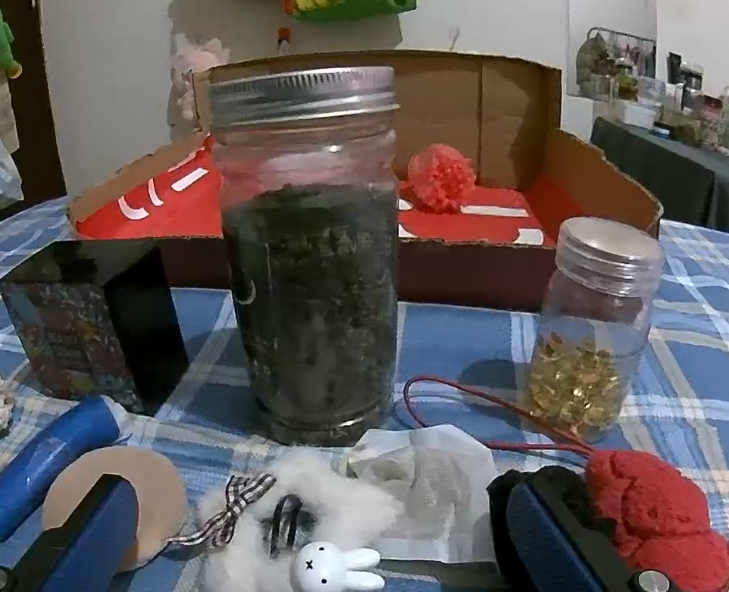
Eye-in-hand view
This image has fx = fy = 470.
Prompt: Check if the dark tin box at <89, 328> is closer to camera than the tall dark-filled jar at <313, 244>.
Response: no

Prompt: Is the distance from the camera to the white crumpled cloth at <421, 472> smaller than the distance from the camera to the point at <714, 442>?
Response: yes

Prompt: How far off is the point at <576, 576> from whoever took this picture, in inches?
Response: Roughly 3 in from the viewpoint.

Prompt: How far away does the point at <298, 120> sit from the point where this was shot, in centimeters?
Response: About 11 cm.

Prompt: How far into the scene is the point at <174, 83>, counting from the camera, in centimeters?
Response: Somewhere near 127 cm.

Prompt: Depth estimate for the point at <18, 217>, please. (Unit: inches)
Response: About 20 in from the camera.

